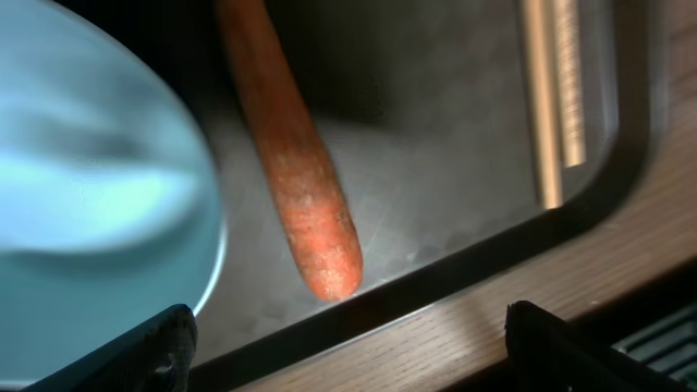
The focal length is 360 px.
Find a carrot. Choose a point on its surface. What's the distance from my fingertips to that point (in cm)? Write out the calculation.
Where the fingertips would meet: pixel (347, 321), depth ≈ 9.5 cm
Carrot: pixel (306, 190), depth ≈ 12.7 cm
Forward = object depth - fingertip depth = 12.7 - 9.5 = 3.2 cm
Right of the fingertips ≈ -1.5 cm
Down from the fingertips ≈ -3.6 cm
Straight-line distance = sqrt(forward^2 + right^2 + down^2) = sqrt(3.2^2 + (-1.5)^2 + (-3.6)^2) = 5.0 cm
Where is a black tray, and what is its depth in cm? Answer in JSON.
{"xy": [407, 65], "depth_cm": 14.5}
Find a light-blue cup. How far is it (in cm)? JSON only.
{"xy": [78, 295], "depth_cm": 14.4}
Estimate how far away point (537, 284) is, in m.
0.20
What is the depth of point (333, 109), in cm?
14.5
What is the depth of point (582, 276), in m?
0.21
